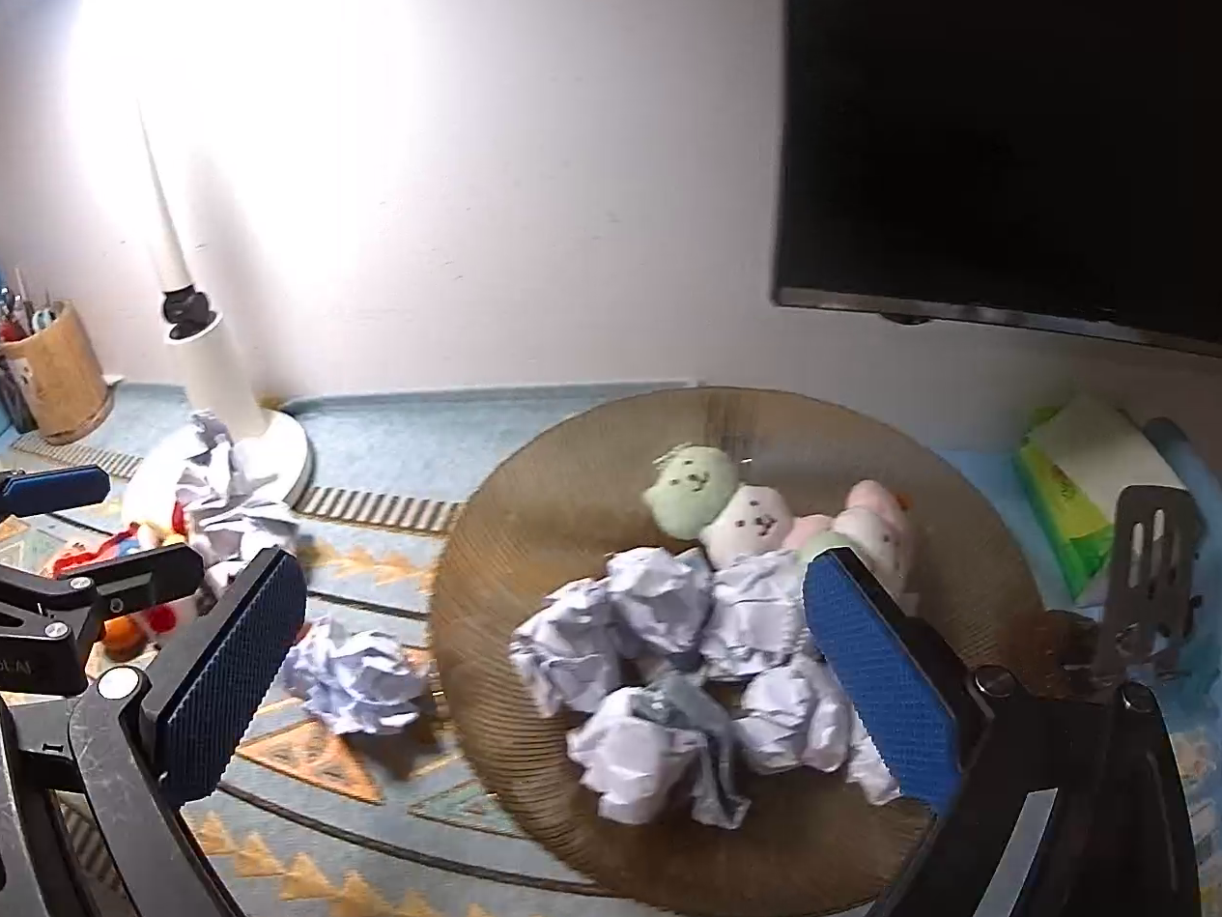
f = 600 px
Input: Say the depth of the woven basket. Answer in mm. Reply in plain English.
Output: Somewhere near 143 millimetres.
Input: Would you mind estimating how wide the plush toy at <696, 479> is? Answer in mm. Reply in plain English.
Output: Around 45 millimetres, I'd say.
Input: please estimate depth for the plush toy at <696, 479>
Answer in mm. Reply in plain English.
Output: It's 264 millimetres away.
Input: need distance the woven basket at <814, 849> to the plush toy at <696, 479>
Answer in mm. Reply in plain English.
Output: Estimated: 171 millimetres.
